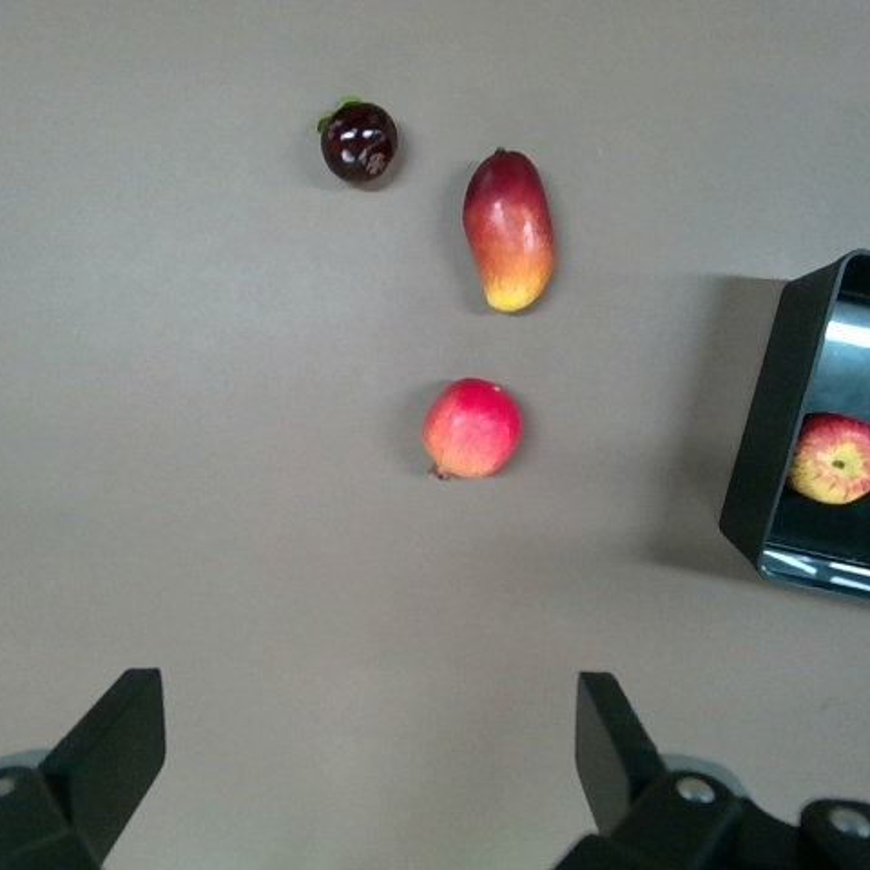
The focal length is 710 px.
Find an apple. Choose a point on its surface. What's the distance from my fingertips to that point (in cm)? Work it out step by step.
Where the fingertips would meet: at (369, 708), depth ≈ 16.4 cm
Apple: at (840, 452), depth ≈ 52.5 cm
Forward = object depth − fingertip depth = 52.5 − 16.4 = 36.1 cm
Right of the fingertips ≈ 33.1 cm
Down from the fingertips ≈ -5.5 cm
Distance = √(forward² + right² + down²) = √(36.1² + 33.1² + (-5.5)²) = 49.3 cm
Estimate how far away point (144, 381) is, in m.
0.616
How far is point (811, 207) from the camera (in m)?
0.572
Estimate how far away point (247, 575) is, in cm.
63.3
